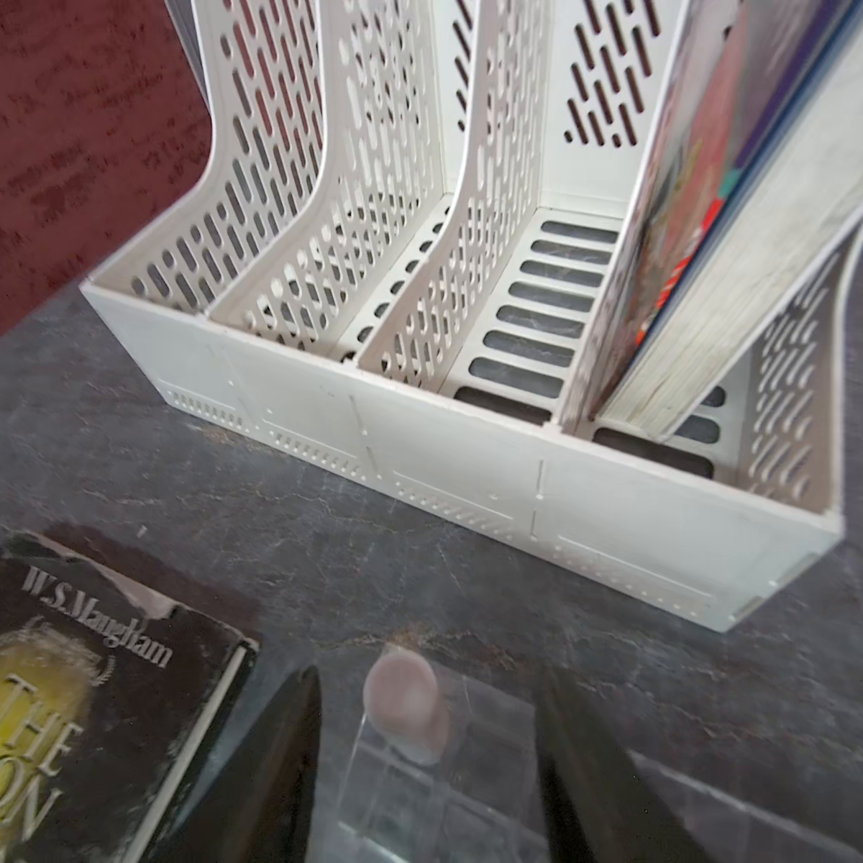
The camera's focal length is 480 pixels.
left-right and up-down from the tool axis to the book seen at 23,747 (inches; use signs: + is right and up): -6.2, -4.1
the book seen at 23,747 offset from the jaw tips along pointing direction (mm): 53
